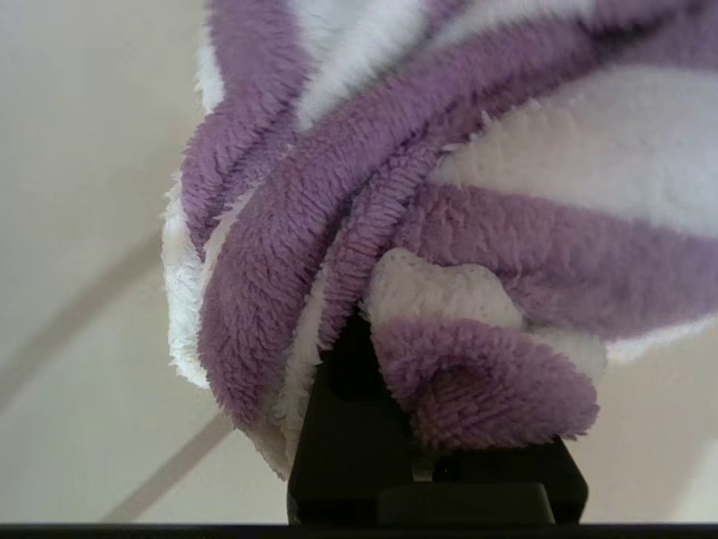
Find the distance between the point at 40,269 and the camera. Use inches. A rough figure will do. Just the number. 5
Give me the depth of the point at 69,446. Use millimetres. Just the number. 126
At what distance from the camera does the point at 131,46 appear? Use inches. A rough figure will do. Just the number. 5
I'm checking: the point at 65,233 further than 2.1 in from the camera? yes
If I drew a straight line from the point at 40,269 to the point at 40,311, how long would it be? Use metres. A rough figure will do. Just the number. 0.01
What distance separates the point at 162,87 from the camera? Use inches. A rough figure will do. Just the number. 6
